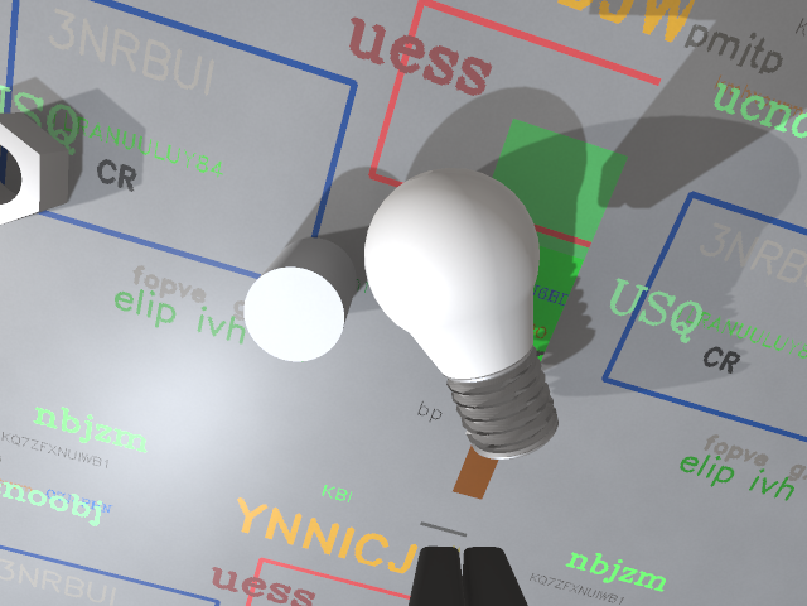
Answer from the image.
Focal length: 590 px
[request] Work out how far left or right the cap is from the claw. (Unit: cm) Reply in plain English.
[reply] Maybe 3.5 centimeters left.
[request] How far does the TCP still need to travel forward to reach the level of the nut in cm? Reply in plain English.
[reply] Something like 7.4 centimeters.
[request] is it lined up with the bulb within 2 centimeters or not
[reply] No.
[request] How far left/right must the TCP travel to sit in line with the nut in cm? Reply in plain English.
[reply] Should be 10.5 centimeters left.
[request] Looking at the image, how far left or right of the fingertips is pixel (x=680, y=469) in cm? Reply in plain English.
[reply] That's 8.0 centimeters right.
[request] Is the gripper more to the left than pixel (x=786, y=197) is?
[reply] Yes.
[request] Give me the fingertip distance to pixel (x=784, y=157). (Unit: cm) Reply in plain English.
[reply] Approximately 13.9 centimeters.
